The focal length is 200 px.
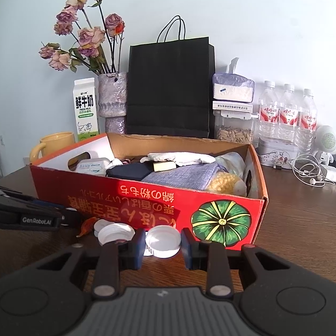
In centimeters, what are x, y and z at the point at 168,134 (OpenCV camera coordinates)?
(0.0, -9.6, 56.2)

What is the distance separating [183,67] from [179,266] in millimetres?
481

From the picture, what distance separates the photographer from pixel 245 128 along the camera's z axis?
473 millimetres

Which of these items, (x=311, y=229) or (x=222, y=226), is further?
(x=311, y=229)

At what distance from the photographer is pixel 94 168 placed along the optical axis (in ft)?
1.010

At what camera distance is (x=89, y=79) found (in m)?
0.577

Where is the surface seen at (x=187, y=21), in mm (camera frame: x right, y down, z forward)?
(67, -486, 515)

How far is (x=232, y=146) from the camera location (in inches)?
14.57

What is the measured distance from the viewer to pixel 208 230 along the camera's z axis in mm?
189

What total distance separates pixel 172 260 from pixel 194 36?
629 mm

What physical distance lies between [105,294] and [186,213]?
0.478 feet

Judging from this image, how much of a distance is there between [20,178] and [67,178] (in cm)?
28.1

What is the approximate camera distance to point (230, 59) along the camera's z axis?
0.521m

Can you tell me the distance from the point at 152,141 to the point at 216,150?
13.7 cm

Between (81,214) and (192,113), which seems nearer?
(81,214)

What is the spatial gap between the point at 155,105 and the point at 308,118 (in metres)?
0.448

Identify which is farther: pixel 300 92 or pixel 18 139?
pixel 18 139

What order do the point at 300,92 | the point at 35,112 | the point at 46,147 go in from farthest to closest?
1. the point at 35,112
2. the point at 300,92
3. the point at 46,147

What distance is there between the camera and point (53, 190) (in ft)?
0.820

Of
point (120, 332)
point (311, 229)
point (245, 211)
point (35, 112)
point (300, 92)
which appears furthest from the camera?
point (35, 112)

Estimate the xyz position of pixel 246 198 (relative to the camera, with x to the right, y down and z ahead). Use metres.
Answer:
(0.070, 0.026, 0.165)

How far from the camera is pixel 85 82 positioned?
569 mm

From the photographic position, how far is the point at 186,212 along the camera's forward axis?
19.0 cm
